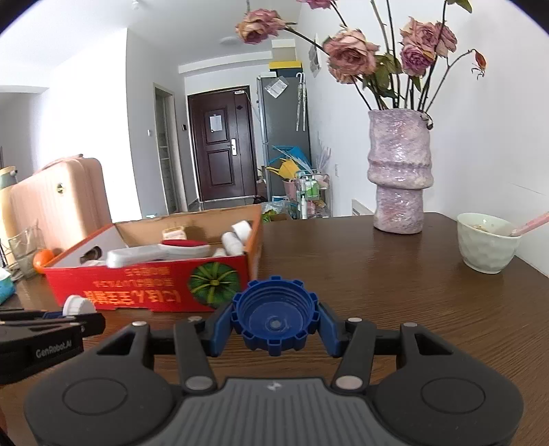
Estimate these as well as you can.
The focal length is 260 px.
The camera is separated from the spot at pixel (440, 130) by 2 ft.
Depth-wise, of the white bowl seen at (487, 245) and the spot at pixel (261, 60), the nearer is the white bowl seen at (487, 245).
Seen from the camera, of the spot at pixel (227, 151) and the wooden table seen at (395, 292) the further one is the spot at pixel (227, 151).
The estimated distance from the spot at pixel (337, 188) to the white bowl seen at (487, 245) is 5 ft.
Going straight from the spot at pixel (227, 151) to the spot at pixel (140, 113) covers 7 ft.
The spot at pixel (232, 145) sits 15 ft from the camera.
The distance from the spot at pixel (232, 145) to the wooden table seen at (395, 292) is 16 ft.
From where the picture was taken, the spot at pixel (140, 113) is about 8 ft away.
